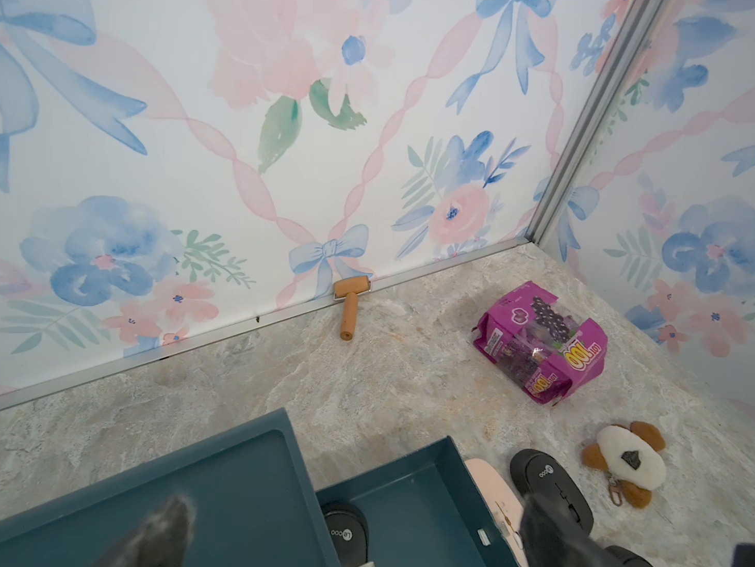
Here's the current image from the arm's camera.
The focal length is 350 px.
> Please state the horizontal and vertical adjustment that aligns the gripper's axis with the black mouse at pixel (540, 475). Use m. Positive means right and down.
[0.211, 0.248]
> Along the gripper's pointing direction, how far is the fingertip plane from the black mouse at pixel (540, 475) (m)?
0.213
